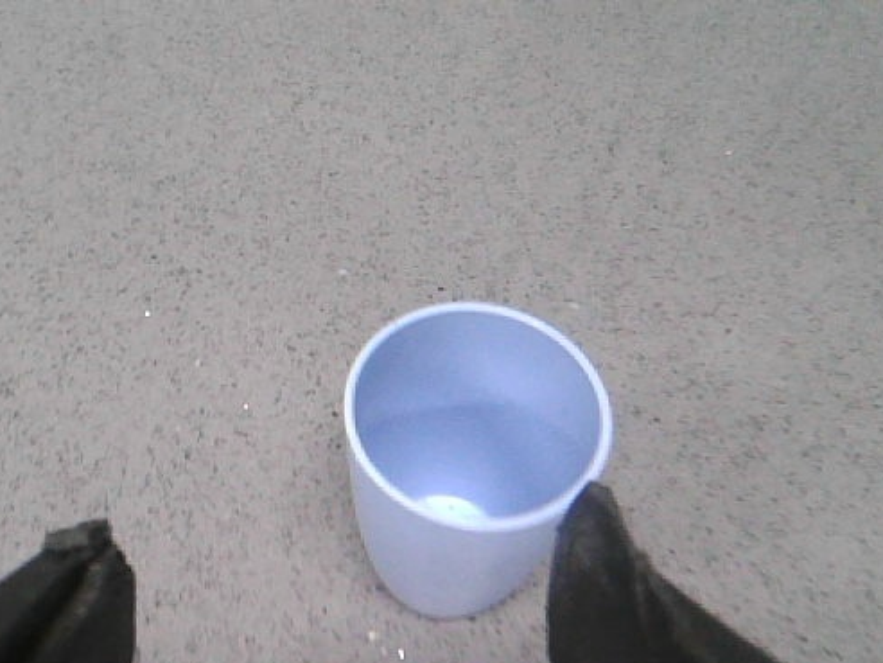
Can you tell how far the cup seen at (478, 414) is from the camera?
32.1 centimetres

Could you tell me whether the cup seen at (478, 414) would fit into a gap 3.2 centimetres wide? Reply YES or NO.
NO

